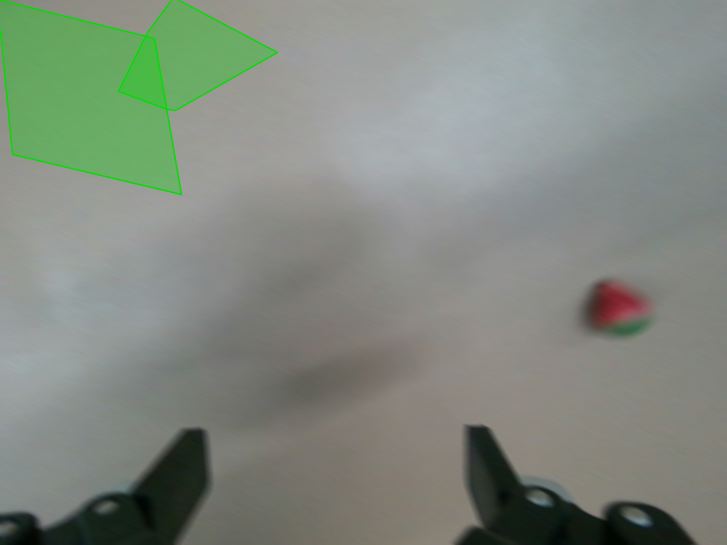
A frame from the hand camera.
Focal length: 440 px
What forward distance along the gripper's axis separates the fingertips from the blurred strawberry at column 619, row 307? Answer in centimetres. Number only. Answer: 13.0
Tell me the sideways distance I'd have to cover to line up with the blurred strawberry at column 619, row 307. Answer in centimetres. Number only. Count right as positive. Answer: +18.1
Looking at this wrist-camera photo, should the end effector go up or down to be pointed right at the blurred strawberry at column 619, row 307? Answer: up
